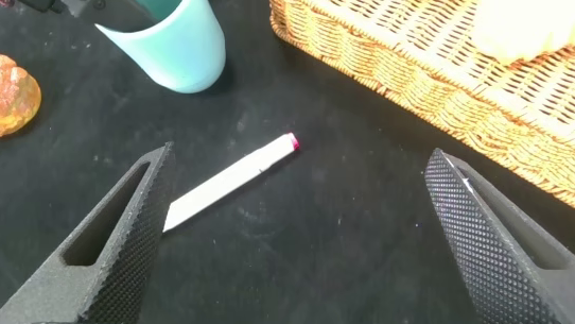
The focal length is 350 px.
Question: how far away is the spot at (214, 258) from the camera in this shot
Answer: It's 268 mm away.

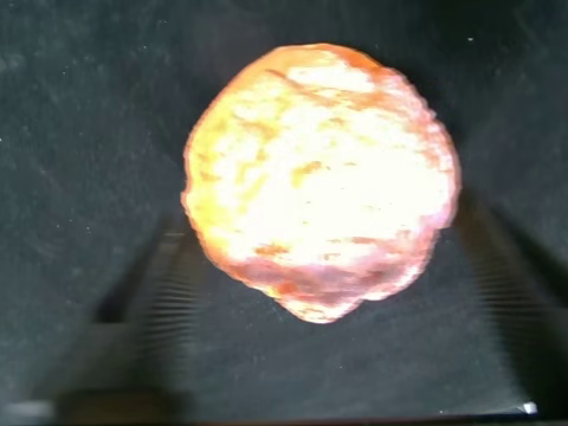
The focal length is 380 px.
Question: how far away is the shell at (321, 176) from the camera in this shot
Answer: It's 74 mm away.

